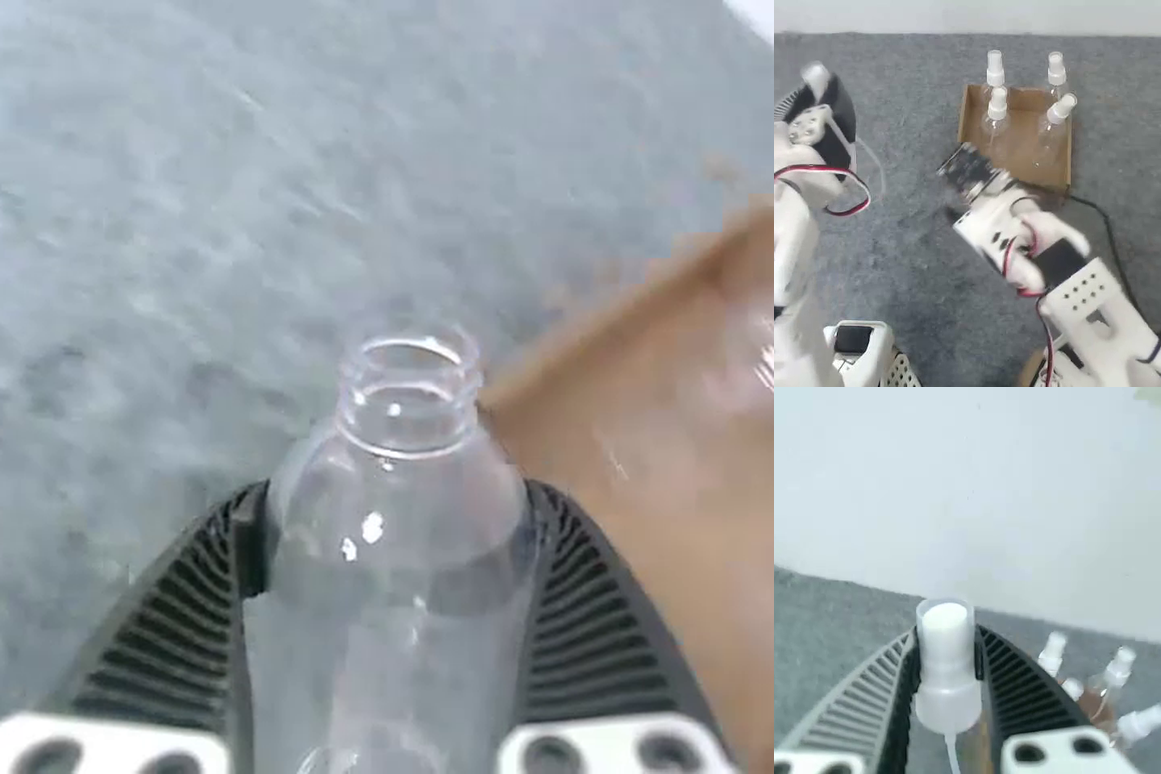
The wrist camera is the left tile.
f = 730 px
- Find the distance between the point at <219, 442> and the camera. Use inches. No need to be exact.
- Maybe 10 inches.
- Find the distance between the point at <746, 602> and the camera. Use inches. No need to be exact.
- Maybe 10 inches.
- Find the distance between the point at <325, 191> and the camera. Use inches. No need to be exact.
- Maybe 12 inches.
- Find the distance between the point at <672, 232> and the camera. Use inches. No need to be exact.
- Maybe 13 inches.
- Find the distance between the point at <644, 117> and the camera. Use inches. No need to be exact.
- Maybe 14 inches.
